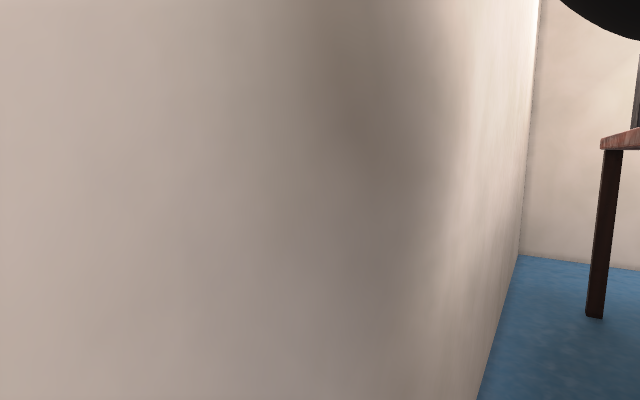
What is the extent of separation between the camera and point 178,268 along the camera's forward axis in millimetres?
142

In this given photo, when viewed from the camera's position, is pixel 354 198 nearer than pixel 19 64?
No

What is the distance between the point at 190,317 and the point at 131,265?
0.04 meters

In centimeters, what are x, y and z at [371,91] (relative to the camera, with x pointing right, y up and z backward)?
(3.7, 7.8, -27.9)

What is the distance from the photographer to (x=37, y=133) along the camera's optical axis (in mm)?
99

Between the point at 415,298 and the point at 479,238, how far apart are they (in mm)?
493

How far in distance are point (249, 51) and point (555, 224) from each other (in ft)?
9.49

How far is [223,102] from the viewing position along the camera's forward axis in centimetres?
15.4

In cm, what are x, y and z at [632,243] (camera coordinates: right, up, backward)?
(191.4, -26.6, -237.7)

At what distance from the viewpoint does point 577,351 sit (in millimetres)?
1385

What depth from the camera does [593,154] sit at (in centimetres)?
243.0

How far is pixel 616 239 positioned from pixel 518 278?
792 mm

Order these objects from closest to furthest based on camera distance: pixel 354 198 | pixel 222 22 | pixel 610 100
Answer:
pixel 222 22
pixel 354 198
pixel 610 100

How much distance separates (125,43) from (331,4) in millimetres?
137

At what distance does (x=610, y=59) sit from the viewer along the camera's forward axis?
2.34 metres

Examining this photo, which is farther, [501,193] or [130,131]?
[501,193]

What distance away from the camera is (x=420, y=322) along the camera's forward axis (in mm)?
462

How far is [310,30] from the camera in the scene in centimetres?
20.3

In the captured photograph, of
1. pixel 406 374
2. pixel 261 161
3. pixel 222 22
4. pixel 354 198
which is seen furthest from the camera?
pixel 406 374

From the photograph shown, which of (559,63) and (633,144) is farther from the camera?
(559,63)

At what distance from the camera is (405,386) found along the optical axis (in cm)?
42.8

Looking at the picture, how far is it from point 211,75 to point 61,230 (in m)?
0.07

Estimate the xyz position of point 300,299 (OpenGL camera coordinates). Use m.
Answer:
(-0.011, -0.056, -0.218)
